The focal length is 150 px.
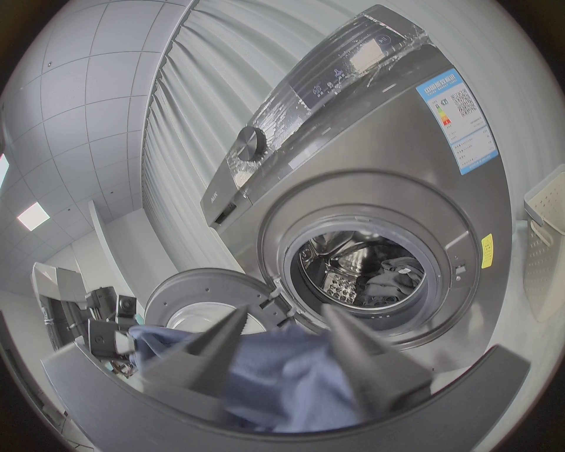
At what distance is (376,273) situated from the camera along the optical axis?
1.696 ft

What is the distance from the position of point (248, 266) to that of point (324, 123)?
39.3 cm

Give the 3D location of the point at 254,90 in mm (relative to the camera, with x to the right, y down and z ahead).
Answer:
(-158, -750, 666)

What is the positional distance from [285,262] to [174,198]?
197.7cm

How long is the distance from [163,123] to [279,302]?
2088 mm

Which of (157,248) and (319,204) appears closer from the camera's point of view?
(319,204)

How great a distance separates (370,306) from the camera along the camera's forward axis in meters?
0.372

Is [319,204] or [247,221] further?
[247,221]

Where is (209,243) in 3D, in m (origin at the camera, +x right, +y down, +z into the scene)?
(-0.810, 0.199, 1.575)

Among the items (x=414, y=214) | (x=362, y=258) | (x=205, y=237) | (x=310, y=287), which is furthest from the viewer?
(x=205, y=237)

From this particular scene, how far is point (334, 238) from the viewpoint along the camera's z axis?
0.588 m

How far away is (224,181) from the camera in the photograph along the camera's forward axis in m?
0.314

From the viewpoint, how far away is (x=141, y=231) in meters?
2.962

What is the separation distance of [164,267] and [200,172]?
123.92 inches

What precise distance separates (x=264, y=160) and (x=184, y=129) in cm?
142.5

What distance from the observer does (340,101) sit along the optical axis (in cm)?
14.3

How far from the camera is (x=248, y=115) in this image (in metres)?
0.750

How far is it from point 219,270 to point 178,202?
175.5cm

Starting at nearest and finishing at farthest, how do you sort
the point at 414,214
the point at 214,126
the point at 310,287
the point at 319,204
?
the point at 414,214, the point at 319,204, the point at 310,287, the point at 214,126

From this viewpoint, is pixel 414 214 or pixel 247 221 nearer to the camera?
pixel 414 214

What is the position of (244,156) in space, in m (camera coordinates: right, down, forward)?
(-0.065, -0.115, 0.238)

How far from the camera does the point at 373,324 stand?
31.0 cm

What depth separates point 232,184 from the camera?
299 millimetres
